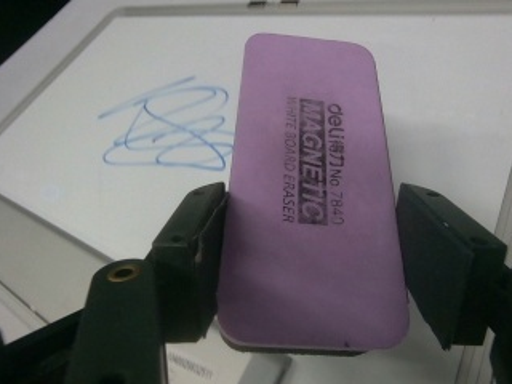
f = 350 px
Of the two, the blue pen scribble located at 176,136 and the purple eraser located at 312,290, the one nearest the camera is the purple eraser.
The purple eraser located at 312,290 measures 4.5 centimetres across.
